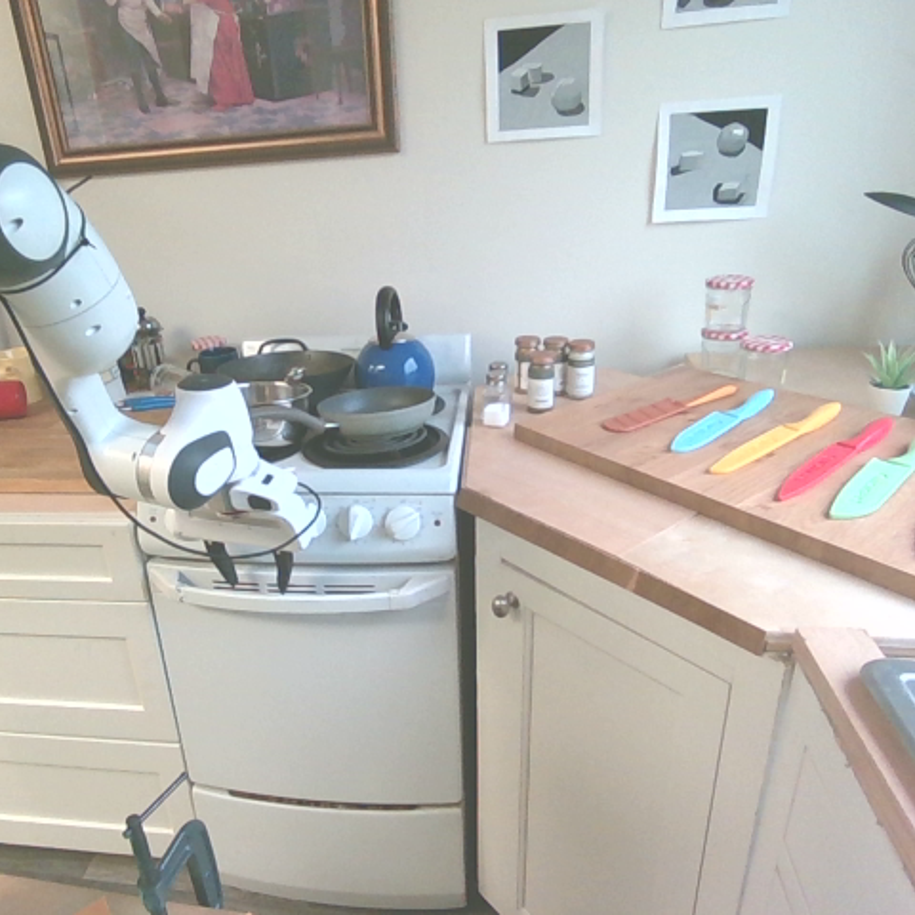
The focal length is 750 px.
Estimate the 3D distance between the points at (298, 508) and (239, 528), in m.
0.10
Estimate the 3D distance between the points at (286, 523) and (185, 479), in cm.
17.7
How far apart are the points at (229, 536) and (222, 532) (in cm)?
1.2
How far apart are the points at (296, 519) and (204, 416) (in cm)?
19.2
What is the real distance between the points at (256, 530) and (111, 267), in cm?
44.0
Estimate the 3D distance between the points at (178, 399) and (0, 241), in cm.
39.4
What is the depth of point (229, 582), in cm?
111.3
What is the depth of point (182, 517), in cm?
105.8
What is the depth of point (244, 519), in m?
1.02
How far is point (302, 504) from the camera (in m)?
1.00
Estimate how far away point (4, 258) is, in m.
0.52
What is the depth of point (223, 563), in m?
1.09
